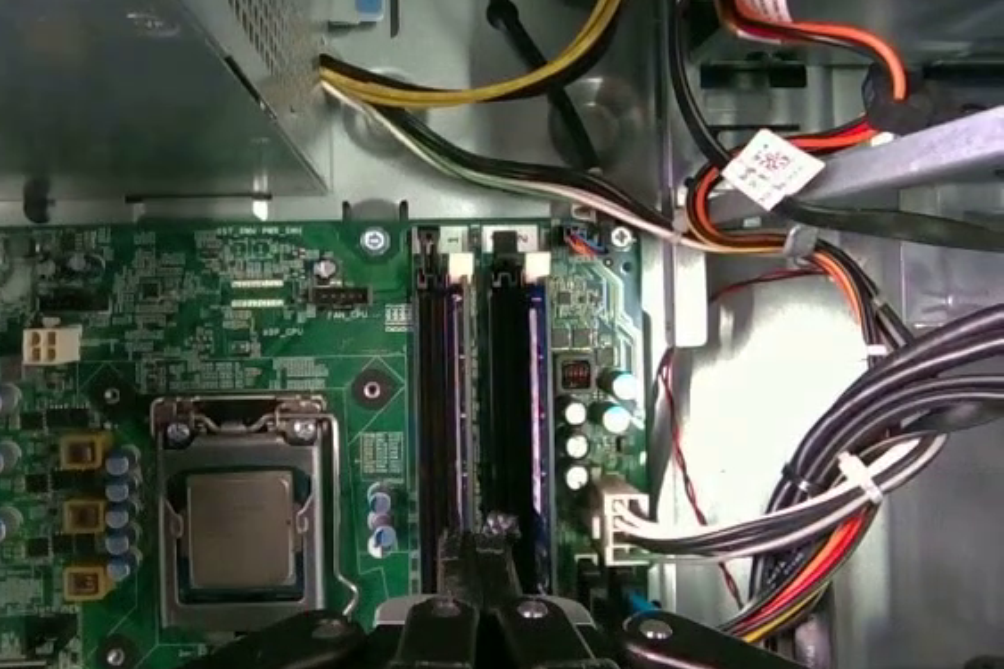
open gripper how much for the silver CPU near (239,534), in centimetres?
Close to 3.0 centimetres.
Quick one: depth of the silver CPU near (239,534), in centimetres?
19.8 centimetres from the camera.
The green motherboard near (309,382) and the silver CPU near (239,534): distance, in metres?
0.046 metres
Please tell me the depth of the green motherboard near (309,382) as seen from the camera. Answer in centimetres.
That's 20.6 centimetres.
